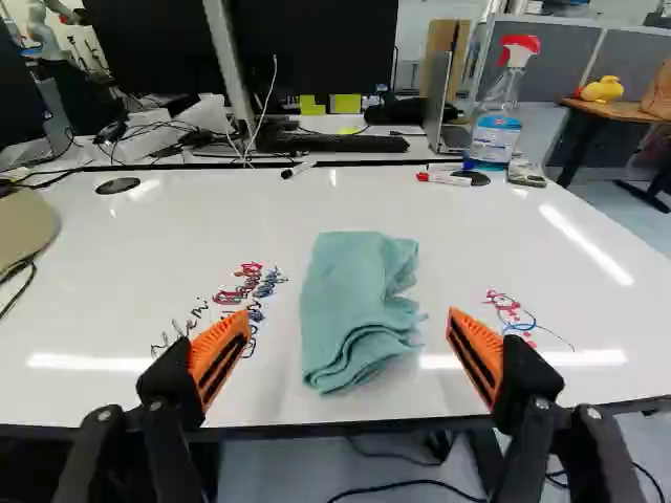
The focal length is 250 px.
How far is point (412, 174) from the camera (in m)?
0.62
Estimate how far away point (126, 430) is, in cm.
10.2
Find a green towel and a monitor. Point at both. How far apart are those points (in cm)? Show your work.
Green towel: at (354, 325), depth: about 22.9 cm
Monitor: at (331, 46), depth: about 55.2 cm
Difference across the image: about 53.8 cm
Depth difference = 55.2 - 22.9 = 32.3 cm
Total distance = sqrt(difference across the image^2 + depth difference^2) = sqrt(53.8^2 + 32.3^2) = 62.8 cm
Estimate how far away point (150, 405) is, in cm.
10.2
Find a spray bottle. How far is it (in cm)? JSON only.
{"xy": [497, 126], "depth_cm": 57.5}
